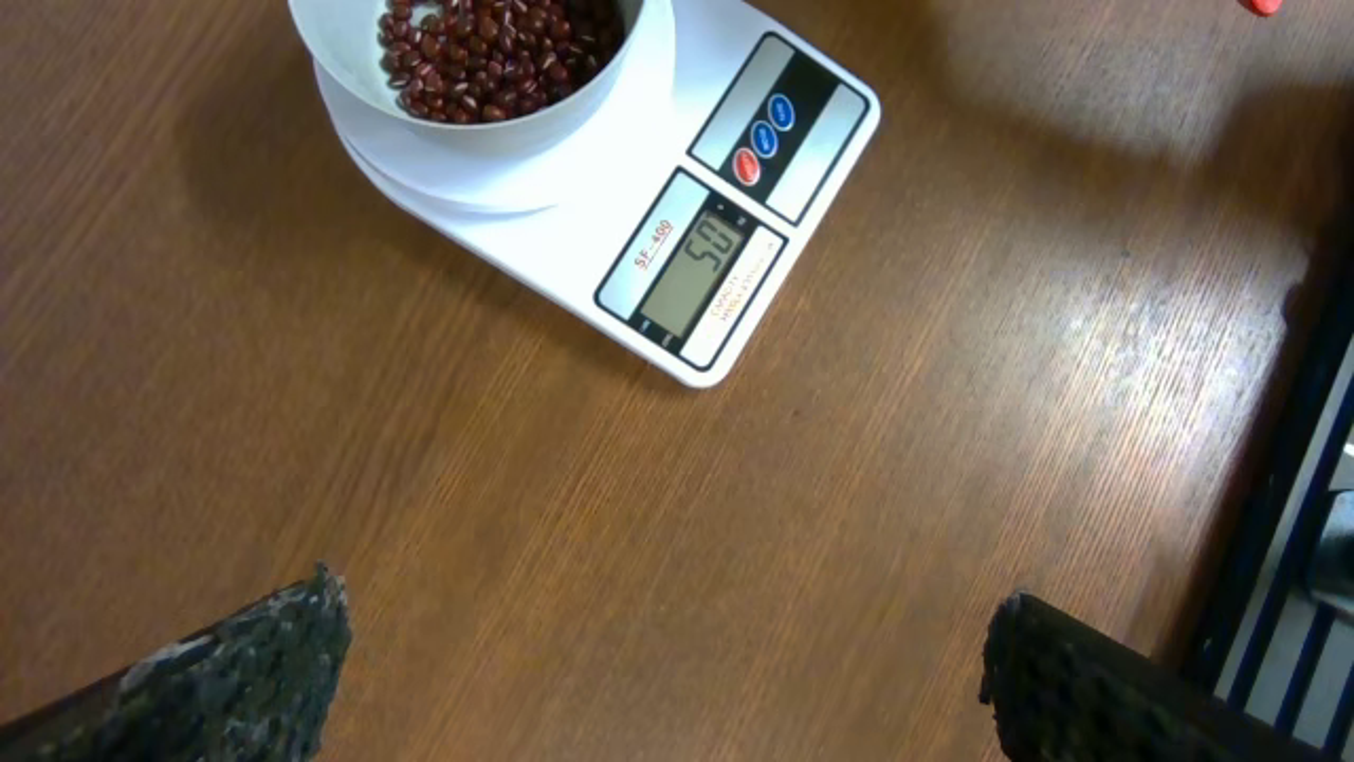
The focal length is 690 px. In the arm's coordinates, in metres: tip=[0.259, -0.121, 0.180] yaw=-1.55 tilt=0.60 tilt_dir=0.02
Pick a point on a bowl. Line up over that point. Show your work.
Bowl: pixel (335, 30)
Going straight down, the gripper lands at: (672, 531)
Offset right in the image ~ -0.119 m
Offset up in the image ~ 0.173 m
Image right, in the arm's axes = (cos(yaw), sin(yaw)) = (cos(-1.55), sin(-1.55)) = (0.021, -1.000)
Image up, in the arm's axes = (-sin(yaw), cos(yaw)) = (1.000, 0.021)
Move = offset right * image right + offset up * image up = -0.119 * (0.021, -1.000) + 0.173 * (1.000, 0.021) = (0.171, 0.123) m
New position = tip + move = (0.259, -0.121) + (0.171, 0.123) = (0.430, 0.002) m
Length of the move = sqrt(0.171**2 + 0.123**2) = 0.211 m
Already lined up (within 0.02 m)? 0.211 >= 0.02, so no
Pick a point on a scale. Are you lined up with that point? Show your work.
Scale: pixel (650, 221)
Going straight down, the gripper lands at: (672, 531)
Offset right in the image ~ -0.011 m
Offset up in the image ~ 0.125 m
Image right, in the arm's axes = (cos(yaw), sin(yaw)) = (cos(-1.55), sin(-1.55)) = (0.021, -1.000)
Image up, in the arm's axes = (-sin(yaw), cos(yaw)) = (1.000, 0.021)
Move = offset right * image right + offset up * image up = -0.011 * (0.021, -1.000) + 0.125 * (1.000, 0.021) = (0.125, 0.014) m
New position = tip + move = (0.259, -0.121) + (0.125, 0.014) = (0.384, -0.107) m
Length of the move = sqrt(0.125**2 + 0.014**2) = 0.126 m
Lined up (within 0.02 m)? 0.126 >= 0.02, so no
